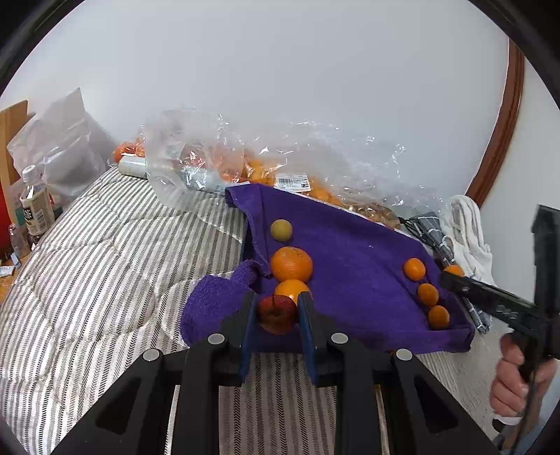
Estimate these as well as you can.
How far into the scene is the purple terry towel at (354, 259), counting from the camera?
28.6 cm
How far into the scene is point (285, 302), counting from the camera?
11.1 cm
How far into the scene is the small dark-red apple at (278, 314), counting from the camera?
10.5 cm
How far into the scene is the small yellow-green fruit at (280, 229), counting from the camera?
24.6 cm
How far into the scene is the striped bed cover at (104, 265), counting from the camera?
15.2 cm
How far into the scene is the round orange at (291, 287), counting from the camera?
17.1 cm
